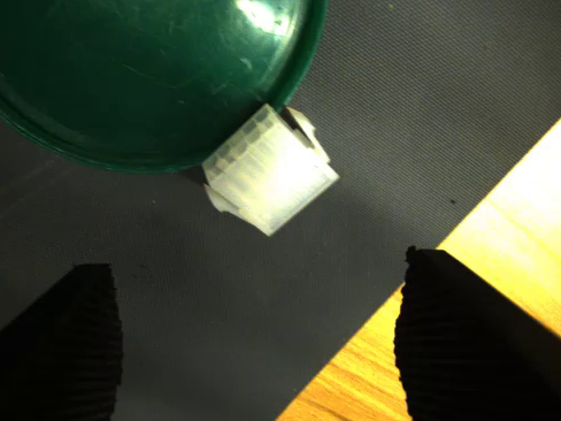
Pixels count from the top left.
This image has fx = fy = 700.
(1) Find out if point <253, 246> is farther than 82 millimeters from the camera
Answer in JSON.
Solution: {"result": true}
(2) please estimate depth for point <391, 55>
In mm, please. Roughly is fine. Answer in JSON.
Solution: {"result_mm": 174}
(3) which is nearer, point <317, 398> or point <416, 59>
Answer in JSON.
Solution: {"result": "point <416, 59>"}
